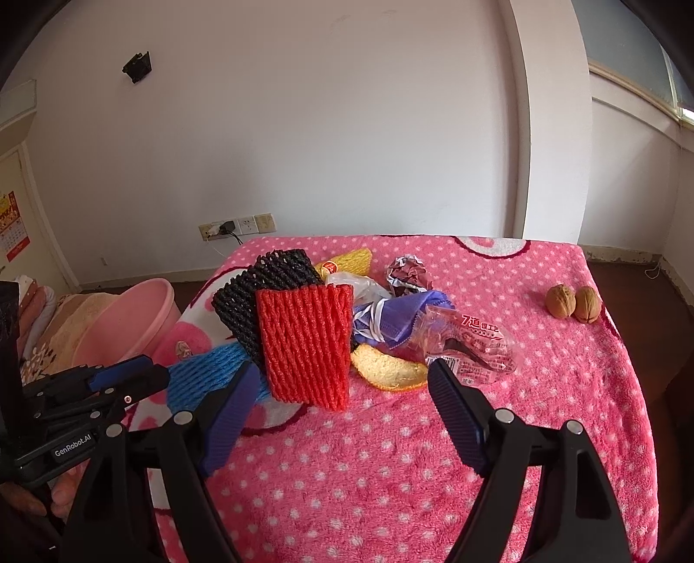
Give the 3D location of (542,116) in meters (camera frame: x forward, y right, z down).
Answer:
(0.502, 0.596, -0.536)

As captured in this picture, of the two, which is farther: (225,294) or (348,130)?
(348,130)

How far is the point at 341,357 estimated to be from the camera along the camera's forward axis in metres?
0.168

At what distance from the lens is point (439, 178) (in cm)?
83.6

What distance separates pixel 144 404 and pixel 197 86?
113.3 cm

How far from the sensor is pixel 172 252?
1.291 meters

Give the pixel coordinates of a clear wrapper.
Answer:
(473, 346)

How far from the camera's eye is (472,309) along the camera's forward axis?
239 mm

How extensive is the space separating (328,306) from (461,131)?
86.5 cm

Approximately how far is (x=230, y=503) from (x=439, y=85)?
40.07 inches

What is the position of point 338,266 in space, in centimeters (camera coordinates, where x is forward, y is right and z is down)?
(25.0, -0.7, -2.5)

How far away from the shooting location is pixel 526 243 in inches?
11.18

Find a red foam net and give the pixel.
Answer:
(303, 346)

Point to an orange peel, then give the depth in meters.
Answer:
(390, 368), 0.202 meters

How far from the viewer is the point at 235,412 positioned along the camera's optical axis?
0.085m

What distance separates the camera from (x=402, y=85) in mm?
645

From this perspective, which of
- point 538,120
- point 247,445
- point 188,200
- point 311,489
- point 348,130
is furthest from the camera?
point 188,200

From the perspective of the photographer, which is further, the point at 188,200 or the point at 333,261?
the point at 188,200

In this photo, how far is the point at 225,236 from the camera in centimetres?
115.2

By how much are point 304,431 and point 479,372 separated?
0.433ft
